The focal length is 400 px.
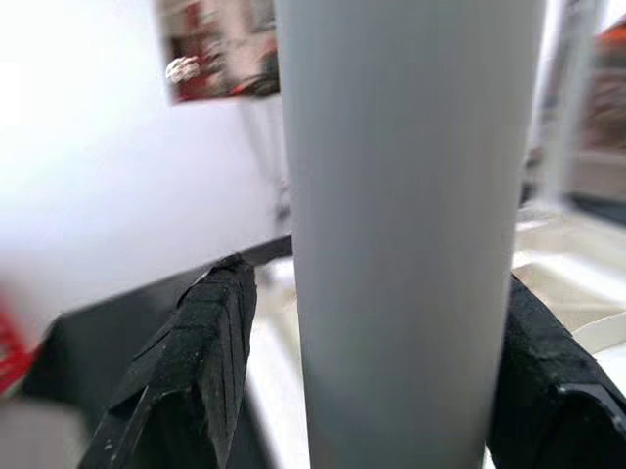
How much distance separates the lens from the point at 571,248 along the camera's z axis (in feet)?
1.598

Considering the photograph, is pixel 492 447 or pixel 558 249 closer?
pixel 492 447

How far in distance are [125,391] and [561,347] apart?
0.225 ft

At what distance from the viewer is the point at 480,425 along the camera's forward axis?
0.064 metres

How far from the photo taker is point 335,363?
2.48 inches

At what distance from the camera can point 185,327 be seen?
0.069 m

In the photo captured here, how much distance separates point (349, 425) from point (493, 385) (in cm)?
2.4

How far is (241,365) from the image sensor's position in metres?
0.082

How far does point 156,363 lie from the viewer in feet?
0.205

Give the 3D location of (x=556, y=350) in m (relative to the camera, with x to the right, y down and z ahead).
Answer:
(0.039, 0.019, 0.063)

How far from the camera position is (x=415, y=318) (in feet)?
0.179

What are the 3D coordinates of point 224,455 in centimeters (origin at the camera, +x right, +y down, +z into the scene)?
(-1.5, 3.9, 6.8)

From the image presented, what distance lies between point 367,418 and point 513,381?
0.081 ft

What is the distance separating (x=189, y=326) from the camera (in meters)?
0.069

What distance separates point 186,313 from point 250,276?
2.7 cm

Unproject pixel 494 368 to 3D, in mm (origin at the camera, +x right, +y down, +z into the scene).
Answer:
(28, 21, 61)

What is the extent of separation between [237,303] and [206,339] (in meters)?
0.017

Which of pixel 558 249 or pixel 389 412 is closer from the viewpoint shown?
pixel 389 412

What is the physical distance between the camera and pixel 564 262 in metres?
0.478

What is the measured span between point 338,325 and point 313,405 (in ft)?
0.064
